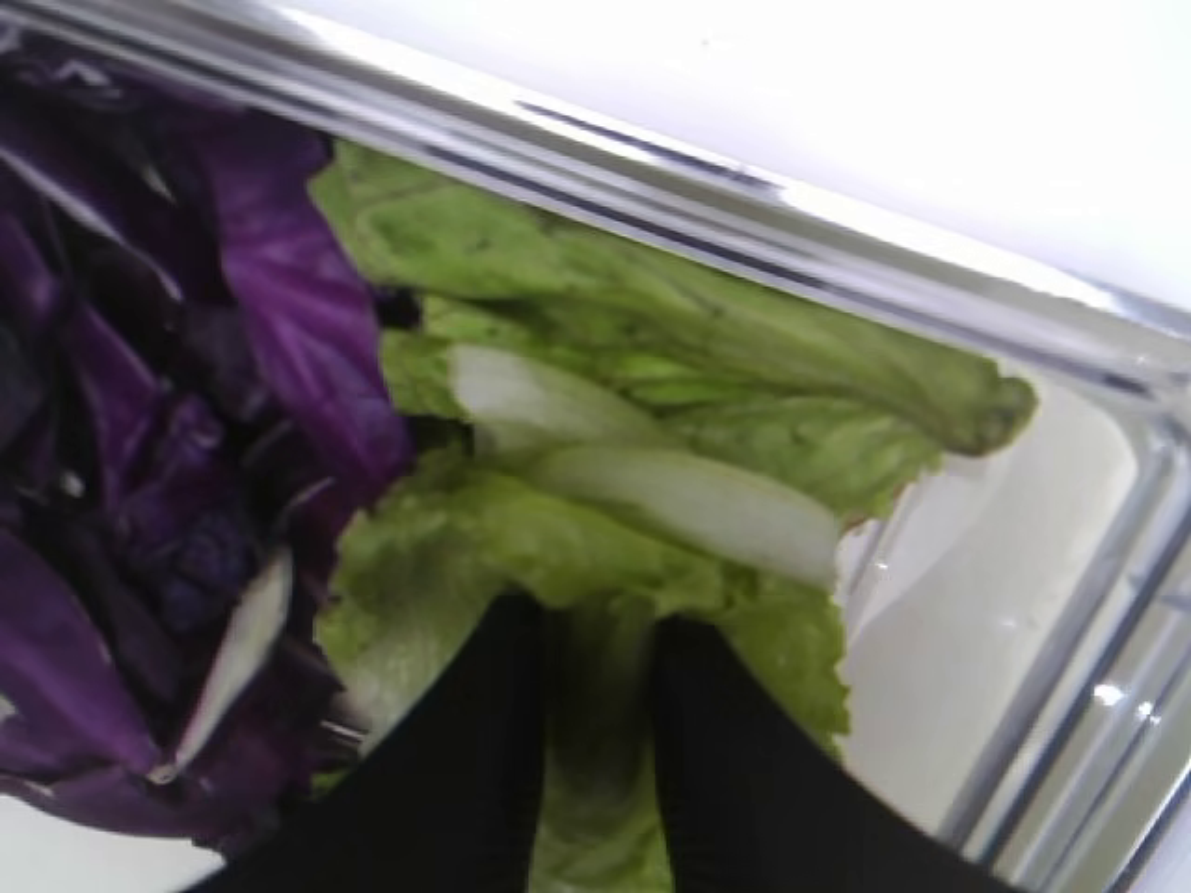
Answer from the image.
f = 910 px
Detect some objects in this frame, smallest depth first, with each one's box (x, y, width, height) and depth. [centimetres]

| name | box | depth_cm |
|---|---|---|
| purple cabbage | [0, 30, 411, 822] | 11.9 |
| clear plastic container | [0, 0, 1191, 893] | 14.6 |

